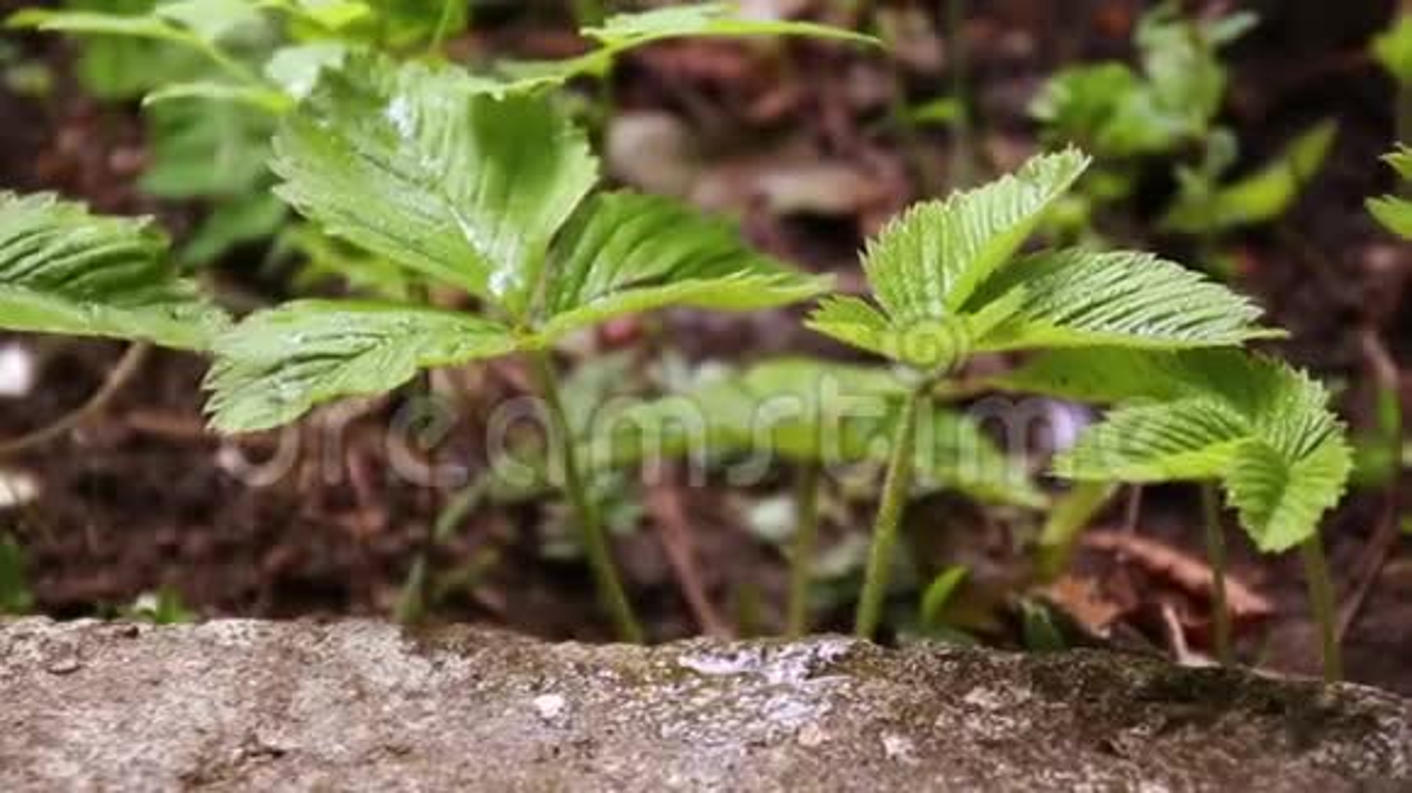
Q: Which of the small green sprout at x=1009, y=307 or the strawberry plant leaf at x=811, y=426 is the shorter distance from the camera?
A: It looks like the small green sprout is nearer.
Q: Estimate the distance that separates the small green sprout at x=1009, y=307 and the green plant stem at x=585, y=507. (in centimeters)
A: It comes to 9.4 cm.
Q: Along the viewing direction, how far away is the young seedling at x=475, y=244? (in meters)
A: About 0.456 m from the camera.
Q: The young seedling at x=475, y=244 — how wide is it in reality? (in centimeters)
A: Best guess: 8.9 cm.
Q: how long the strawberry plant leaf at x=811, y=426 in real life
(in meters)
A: Around 0.077 m, longest side.
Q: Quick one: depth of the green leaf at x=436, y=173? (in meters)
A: About 0.463 m.
